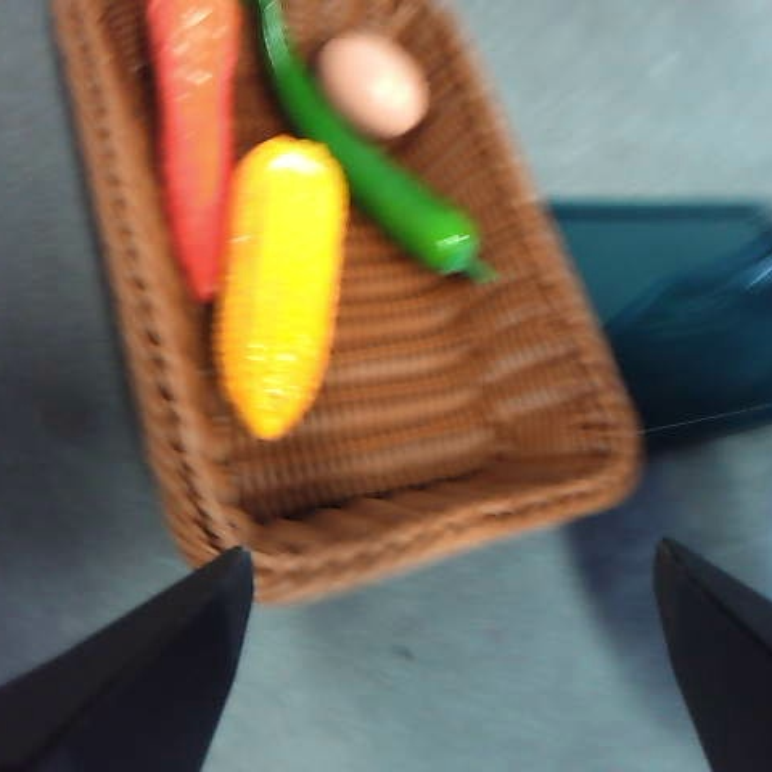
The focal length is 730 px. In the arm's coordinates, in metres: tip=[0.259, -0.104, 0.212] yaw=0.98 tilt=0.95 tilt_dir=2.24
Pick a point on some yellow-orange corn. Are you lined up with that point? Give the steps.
Yellow-orange corn: at (279, 282)
Spot straight below the gripper: (263, 708)
Gap right in the picture ≈ -0.023 m (as if seen from straight overhead; perspective puts the point's pixel right of the landing spot)
Gap up in the picture ≈ 0.147 m
Picture right, in the arm's axes = (cos(yaw), sin(yaw)) = (cos(0.98), sin(0.98)) = (0.557, 0.830)
Picture up, in the arm's axes = (-sin(yaw), cos(yaw)) = (-0.830, 0.557)
Move = gap right · picture right + gap up · picture up = -0.023 · (0.557, 0.830) + 0.147 · (-0.830, 0.557) = (-0.135, 0.063) m
Goal = tip + move = (0.259, -0.104) + (-0.135, 0.063) = (0.124, -0.041) m
Distance to move = √((-0.135)² + 0.063²) = 0.149 m
Lined up (within 0.02 m)? 0.149 ≥ 0.02, so no
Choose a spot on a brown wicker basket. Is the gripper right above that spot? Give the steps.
Brown wicker basket: at (460, 483)
Spot straight below the gripper: (263, 708)
Gap right in the picture ≈ 0.073 m
Gap up in the picture ≈ 0.094 m
Picture right, in the arm's axes = (cos(yaw), sin(yaw)) = (cos(0.98), sin(0.98)) = (0.557, 0.830)
Picture up, in the arm's axes = (-sin(yaw), cos(yaw)) = (-0.830, 0.557)
Move = gap right · picture right + gap up · picture up = 0.073 · (0.557, 0.830) + 0.094 · (-0.830, 0.557) = (-0.037, 0.113) m
Goal = tip + move = (0.259, -0.104) + (-0.037, 0.113) = (0.222, 0.009) m
Distance to move = √((-0.037)² + 0.113²) = 0.119 m
Lined up (within 0.02 m)? 0.119 ≥ 0.02, so no
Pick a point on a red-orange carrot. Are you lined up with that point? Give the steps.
Red-orange carrot: at (195, 114)
Spot straight below the gripper: (263, 708)
Gap right in the picture ≈ -0.067 m
Gap up in the picture ≈ 0.222 m
Picture right, in the arm's axes = (cos(yaw), sin(yaw)) = (cos(0.98), sin(0.98)) = (0.557, 0.830)
Picture up, in the arm's axes = (-sin(yaw), cos(yaw)) = (-0.830, 0.557)
Move = gap right · picture right + gap up · picture up = -0.067 · (0.557, 0.830) + 0.222 · (-0.830, 0.557) = (-0.222, 0.068) m
Goal = tip + move = (0.259, -0.104) + (-0.222, 0.068) = (0.037, -0.036) m
Distance to move = √((-0.222)² + 0.068²) = 0.232 m
Lined up (within 0.02 m)? 0.232 ≥ 0.02, so no
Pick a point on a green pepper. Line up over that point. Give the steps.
Green pepper: at (372, 169)
Spot straight below the gripper: (263, 708)
Gap right in the picture ≈ 0.015 m
Gap up in the picture ≈ 0.241 m
Picture right, in the arm's axes = (cos(yaw), sin(yaw)) = (cos(0.98), sin(0.98)) = (0.557, 0.830)
Picture up, in the arm's axes = (-sin(yaw), cos(yaw)) = (-0.830, 0.557)
Move = gap right · picture right + gap up · picture up = 0.015 · (0.557, 0.830) + 0.241 · (-0.830, 0.557) = (-0.192, 0.147) m
Goal = tip + move = (0.259, -0.104) + (-0.192, 0.147) = (0.067, 0.043) m
Distance to move = √((-0.192)² + 0.147²) = 0.242 m
Lined up already (within 0.02 m)? 0.242 ≥ 0.02, so no
